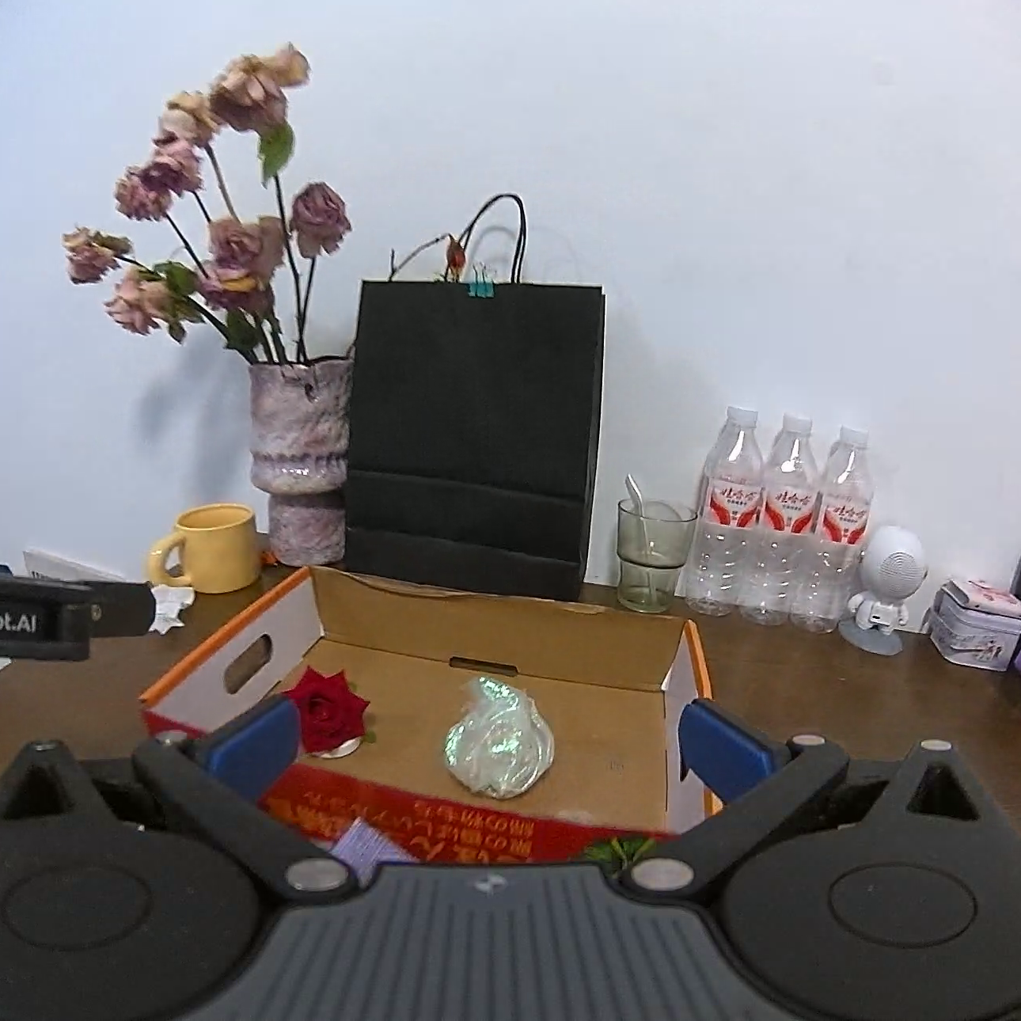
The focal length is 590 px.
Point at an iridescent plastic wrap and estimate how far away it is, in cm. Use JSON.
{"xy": [497, 751], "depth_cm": 34.8}
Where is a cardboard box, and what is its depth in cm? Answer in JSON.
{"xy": [611, 679], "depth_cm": 48.1}
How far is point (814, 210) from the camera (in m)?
0.483
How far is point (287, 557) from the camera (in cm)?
68.5
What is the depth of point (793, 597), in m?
0.607
